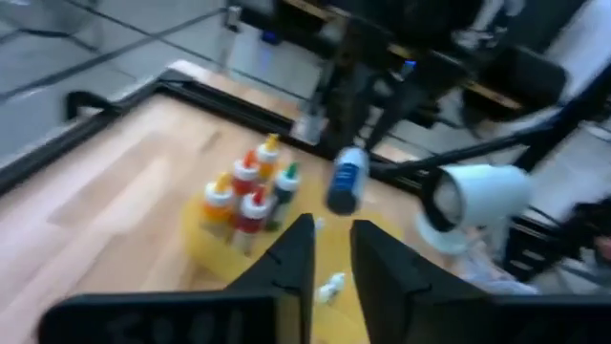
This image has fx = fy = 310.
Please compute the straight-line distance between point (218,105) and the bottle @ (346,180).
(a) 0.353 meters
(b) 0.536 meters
(b) 0.536 meters
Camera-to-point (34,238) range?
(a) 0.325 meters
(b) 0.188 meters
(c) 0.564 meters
(a) 0.325 meters
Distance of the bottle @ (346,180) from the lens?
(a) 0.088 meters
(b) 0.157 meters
(b) 0.157 meters
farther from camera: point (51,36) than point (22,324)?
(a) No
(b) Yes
(b) Yes
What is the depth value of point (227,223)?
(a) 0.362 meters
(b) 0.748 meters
(a) 0.362 meters
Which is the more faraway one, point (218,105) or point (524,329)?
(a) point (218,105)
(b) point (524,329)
(a) point (218,105)
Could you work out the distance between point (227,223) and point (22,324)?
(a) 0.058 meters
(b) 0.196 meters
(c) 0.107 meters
(b) 0.196 meters
